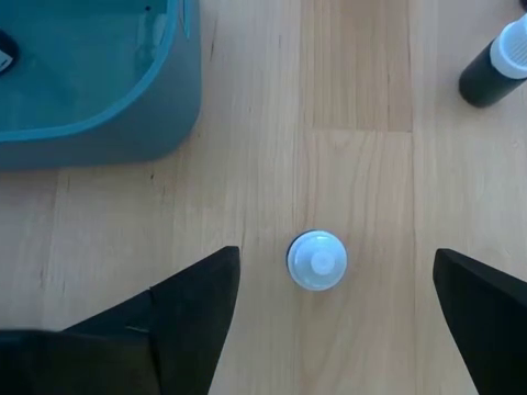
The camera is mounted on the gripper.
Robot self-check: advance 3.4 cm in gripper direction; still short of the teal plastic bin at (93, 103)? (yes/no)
Yes.

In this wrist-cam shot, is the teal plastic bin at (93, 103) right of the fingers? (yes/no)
No.

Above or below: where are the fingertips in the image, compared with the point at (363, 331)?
Above.

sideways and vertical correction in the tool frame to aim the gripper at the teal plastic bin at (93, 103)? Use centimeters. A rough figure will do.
Left 9 cm; up 4 cm.

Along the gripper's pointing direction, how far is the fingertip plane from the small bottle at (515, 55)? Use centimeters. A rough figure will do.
About 3 cm.

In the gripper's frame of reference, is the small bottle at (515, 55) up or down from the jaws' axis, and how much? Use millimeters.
Up 61 mm.

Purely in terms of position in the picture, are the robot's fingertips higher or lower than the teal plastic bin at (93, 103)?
Lower.

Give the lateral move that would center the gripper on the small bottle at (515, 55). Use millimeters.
Right 59 mm.

